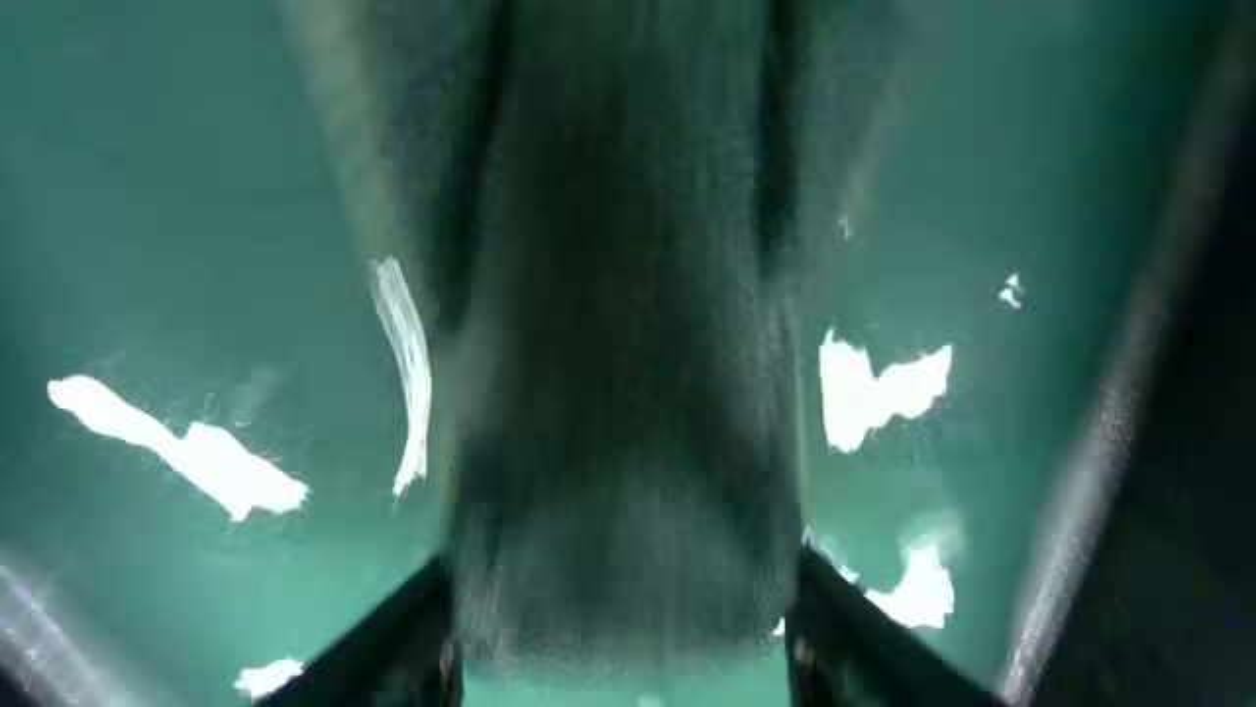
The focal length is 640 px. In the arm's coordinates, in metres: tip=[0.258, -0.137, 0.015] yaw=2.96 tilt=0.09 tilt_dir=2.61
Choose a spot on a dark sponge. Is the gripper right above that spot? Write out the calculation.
Dark sponge: pixel (628, 354)
Where the gripper would land: (623, 580)
Offset right in the picture ≈ 0.000 m
Offset up in the picture ≈ 0.037 m
Picture right, in the arm's axes = (cos(yaw), sin(yaw)) = (cos(2.96), sin(2.96)) = (-0.984, 0.181)
Picture up, in the arm's axes = (-sin(yaw), cos(yaw)) = (-0.181, -0.984)
Move = offset right × picture right + offset up × picture up = 0.000 × (-0.984, 0.181) + 0.037 × (-0.181, -0.984) = (-0.007, -0.036) m
New position = tip + move = (0.258, -0.137) + (-0.007, -0.036) = (0.251, -0.173) m
Length of the move = √((-0.007)² + (-0.036)²) = 0.037 m
Lined up (within 0.02 m)? 0.037 ≥ 0.02, so no
